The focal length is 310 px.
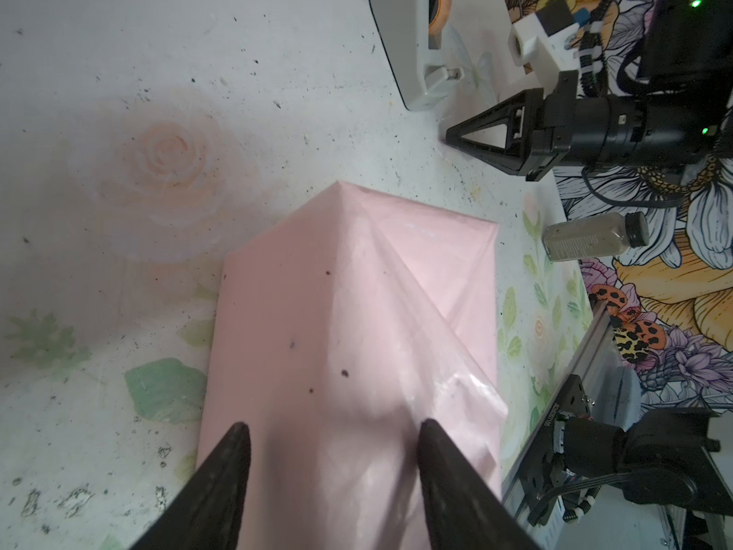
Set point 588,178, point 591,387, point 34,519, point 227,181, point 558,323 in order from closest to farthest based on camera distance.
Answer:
1. point 34,519
2. point 227,181
3. point 558,323
4. point 591,387
5. point 588,178

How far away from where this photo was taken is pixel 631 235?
424mm

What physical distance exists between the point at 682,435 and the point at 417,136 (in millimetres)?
371

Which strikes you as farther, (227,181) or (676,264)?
(676,264)

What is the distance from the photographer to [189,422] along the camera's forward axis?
0.167 metres

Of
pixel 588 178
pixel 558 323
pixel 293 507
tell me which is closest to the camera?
pixel 293 507

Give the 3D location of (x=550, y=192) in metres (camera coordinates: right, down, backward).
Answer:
(0.297, -0.127, -0.537)

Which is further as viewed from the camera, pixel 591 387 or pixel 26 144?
pixel 591 387

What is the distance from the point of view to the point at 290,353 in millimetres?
95

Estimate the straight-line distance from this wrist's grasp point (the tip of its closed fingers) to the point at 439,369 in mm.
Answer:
39

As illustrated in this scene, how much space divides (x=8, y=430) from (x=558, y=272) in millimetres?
609

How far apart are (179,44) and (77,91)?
0.067 m

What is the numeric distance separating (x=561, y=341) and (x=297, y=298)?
512 mm

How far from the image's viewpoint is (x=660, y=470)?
13.25 inches

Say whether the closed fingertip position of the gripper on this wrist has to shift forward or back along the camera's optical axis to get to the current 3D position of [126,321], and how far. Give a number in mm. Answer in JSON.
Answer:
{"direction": "forward", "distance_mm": 56}

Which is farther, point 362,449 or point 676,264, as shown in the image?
point 676,264

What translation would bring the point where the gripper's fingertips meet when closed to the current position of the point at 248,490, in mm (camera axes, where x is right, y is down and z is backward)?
(-27, 16, -2)

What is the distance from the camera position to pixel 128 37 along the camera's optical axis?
0.162 metres

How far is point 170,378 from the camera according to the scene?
0.162 meters

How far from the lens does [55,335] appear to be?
0.435 feet

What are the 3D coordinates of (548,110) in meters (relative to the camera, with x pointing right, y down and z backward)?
(0.154, -0.132, -0.278)

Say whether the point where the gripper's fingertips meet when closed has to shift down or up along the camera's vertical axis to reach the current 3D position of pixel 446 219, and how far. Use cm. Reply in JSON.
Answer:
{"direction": "up", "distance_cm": 6.6}

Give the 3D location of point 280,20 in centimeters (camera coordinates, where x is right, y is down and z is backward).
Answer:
(-6.9, -18.7, -23.0)

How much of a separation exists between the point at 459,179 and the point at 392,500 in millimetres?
339

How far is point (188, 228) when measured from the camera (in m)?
0.175

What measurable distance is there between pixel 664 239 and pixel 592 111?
15.65 inches

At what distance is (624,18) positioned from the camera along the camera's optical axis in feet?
1.598
